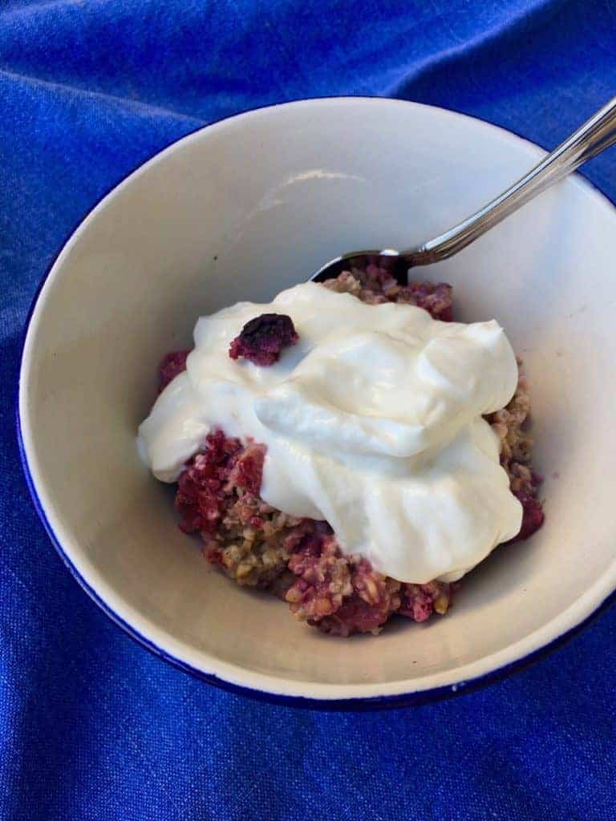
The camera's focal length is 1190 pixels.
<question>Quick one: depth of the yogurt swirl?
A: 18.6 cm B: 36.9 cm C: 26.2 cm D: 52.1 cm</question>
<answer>C</answer>
